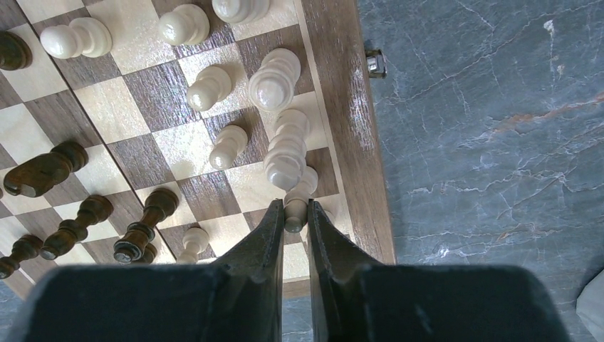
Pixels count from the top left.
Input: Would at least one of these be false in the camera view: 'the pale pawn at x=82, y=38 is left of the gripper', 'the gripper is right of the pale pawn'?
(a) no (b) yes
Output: (a) no
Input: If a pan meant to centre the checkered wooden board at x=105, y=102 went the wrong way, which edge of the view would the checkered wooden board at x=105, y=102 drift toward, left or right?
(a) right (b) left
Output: (b) left
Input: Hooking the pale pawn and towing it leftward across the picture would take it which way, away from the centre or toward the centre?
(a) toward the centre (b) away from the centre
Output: (b) away from the centre
